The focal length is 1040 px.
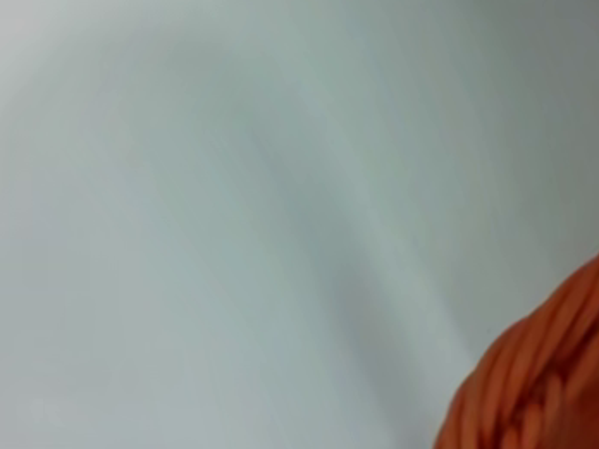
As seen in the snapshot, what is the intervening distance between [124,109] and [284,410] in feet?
0.30

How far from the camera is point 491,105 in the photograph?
0.882 ft

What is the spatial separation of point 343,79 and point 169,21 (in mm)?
50

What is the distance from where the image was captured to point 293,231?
0.885 ft

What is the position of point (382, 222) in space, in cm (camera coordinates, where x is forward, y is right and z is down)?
(26.7, 2.1, 0.0)

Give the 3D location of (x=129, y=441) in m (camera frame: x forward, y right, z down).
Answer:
(0.266, -0.042, 0.054)

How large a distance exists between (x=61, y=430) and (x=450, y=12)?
0.483 feet

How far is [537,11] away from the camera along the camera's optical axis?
0.27 meters

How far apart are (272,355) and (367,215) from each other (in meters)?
0.04

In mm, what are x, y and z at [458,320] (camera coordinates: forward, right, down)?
(261, 40, 24)

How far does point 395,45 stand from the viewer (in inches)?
10.82

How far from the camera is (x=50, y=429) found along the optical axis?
0.27 meters

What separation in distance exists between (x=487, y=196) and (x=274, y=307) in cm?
6.2

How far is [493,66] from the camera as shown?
10.65 inches

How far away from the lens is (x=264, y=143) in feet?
0.90

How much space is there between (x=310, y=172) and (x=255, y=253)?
0.03m

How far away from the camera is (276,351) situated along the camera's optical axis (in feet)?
0.87

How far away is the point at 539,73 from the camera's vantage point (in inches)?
10.58
